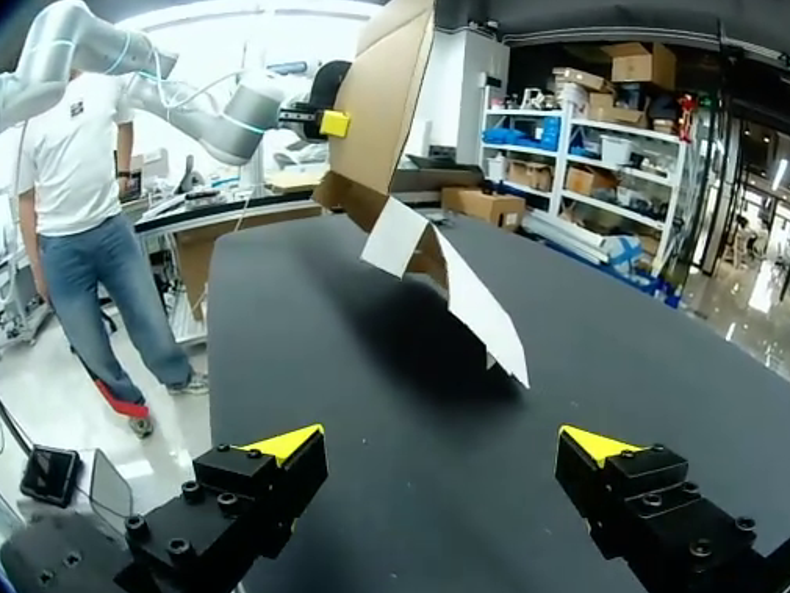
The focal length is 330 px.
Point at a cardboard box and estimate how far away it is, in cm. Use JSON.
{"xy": [498, 210], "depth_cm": 217.4}
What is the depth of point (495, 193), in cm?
234.4
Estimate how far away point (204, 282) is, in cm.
136.9
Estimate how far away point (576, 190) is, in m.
2.707
